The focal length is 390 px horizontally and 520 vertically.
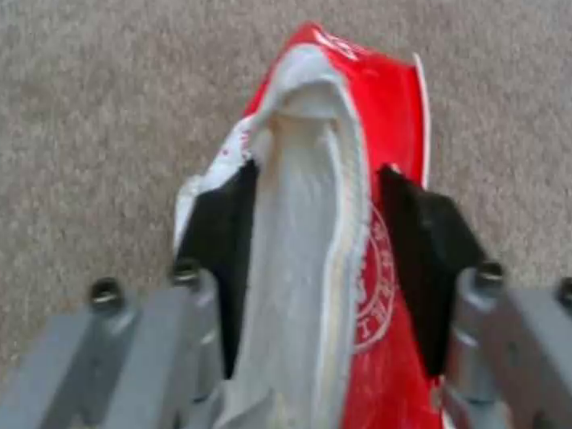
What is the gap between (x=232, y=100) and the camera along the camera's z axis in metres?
0.178

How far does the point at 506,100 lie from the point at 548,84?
32 mm

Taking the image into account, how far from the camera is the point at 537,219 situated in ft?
0.598

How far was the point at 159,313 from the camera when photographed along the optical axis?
7.3 centimetres

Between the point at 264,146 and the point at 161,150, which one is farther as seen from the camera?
the point at 161,150

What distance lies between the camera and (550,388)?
0.063m

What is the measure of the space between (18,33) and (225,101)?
9.4cm

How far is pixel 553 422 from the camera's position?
0.062m

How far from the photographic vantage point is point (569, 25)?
9.17 inches

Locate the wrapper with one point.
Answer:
(322, 226)

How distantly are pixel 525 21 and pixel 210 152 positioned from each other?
197 mm

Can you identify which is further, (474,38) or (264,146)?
(474,38)

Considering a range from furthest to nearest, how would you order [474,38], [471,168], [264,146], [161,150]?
[474,38]
[471,168]
[161,150]
[264,146]

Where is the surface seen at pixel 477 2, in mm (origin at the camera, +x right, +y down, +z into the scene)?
(114, -95, 226)

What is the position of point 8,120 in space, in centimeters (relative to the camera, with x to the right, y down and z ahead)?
(-11.3, -2.9, 15.9)

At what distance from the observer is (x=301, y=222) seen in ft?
0.408

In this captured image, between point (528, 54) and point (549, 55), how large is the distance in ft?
0.049

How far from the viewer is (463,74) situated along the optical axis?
20.5 centimetres
